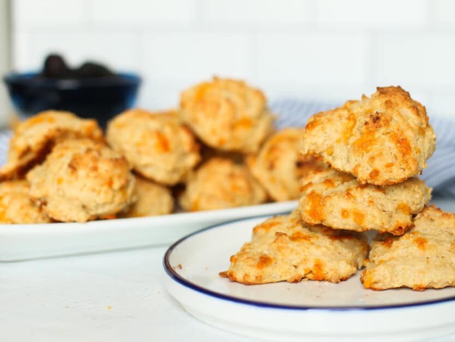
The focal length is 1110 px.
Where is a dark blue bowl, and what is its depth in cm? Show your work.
Location: (73, 95)
Edge pixels: (8, 91), (135, 97)
Size in the image = sqrt((135 - 8)^2 + (97 - 91)^2) = 127 px
Real size: about 10.0 cm
Distance = focal length * real size / size in the image = 1110 * 10.0 / 127 = 87.4 cm
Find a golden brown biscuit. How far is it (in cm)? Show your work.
Location: (297, 253)
Edge pixels: (230, 257), (367, 249)
Size in the image = sqrt((367 - 230)^2 + (257 - 249)^2) = 137 px
Real size: about 6.8 cm
Distance = focal length * real size / size in the image = 1110 * 6.8 / 137 = 55.1 cm
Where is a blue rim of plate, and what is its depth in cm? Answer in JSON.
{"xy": [273, 305], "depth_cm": 48.2}
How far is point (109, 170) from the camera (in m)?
0.616
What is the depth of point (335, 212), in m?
0.544
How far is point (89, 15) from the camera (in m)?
1.171
